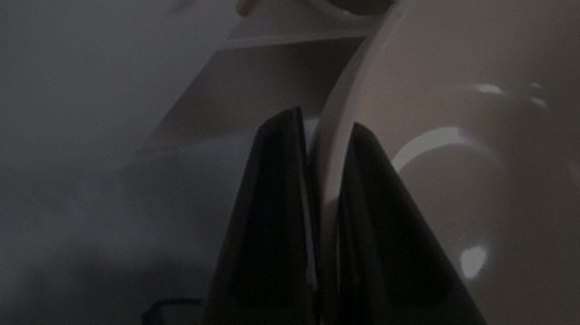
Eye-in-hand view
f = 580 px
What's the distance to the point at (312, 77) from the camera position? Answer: 90.0cm
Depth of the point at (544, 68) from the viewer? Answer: 16.6cm
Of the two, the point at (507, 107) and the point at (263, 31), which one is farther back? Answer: The point at (263, 31)
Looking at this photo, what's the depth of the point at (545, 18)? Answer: 15.3cm
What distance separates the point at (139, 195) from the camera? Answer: 82.2cm
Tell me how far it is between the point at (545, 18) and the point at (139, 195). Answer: 73.2cm
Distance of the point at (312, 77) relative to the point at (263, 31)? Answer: 37.6cm
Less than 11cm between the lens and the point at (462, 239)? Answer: No
